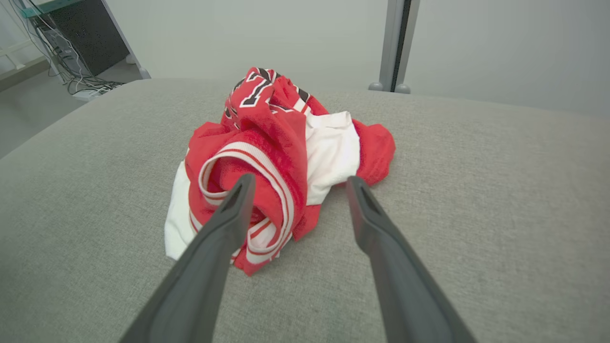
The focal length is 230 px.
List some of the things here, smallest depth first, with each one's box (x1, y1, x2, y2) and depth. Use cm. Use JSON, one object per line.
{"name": "red and white jersey", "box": [165, 68, 395, 275], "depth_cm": 15.5}
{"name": "white power strip", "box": [73, 90, 102, 102], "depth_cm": 147.7}
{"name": "black computer case", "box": [38, 0, 129, 76], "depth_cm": 164.2}

